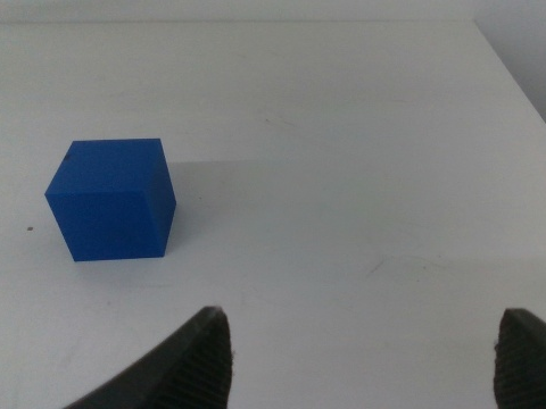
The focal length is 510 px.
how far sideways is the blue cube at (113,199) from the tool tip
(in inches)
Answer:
Left 5 in
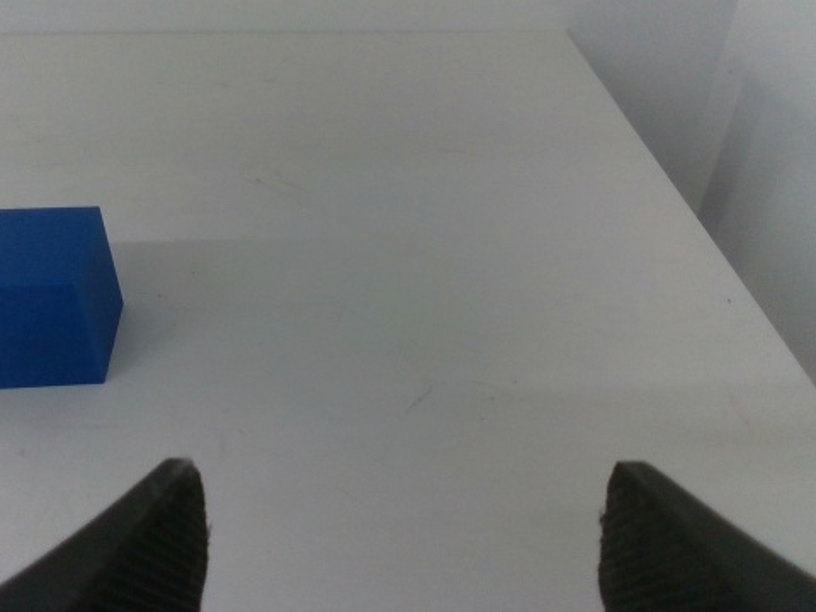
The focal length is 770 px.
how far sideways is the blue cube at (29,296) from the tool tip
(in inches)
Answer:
Left 5 in
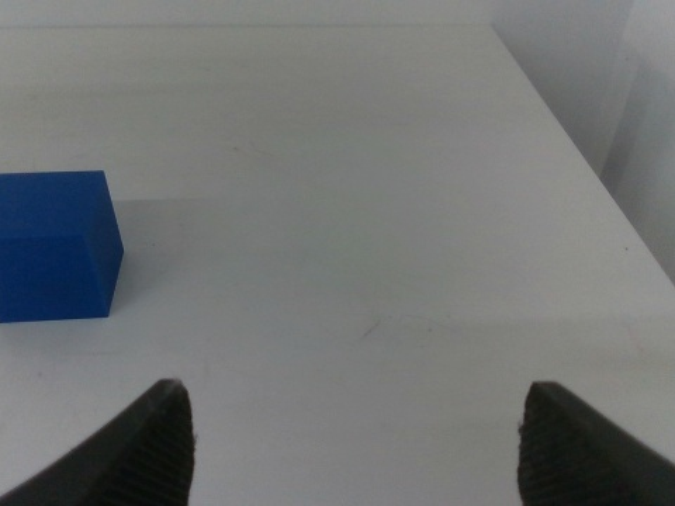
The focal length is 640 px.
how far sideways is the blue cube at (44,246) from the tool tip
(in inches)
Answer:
Left 5 in
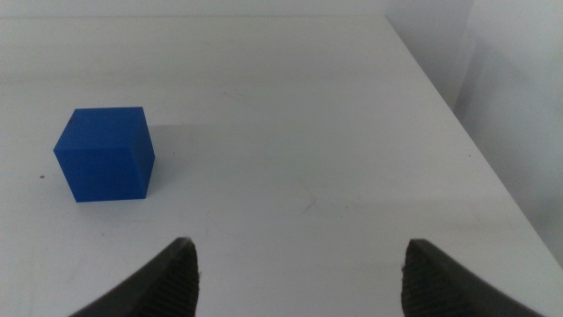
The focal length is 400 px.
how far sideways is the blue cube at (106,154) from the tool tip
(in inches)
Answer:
Left 5 in
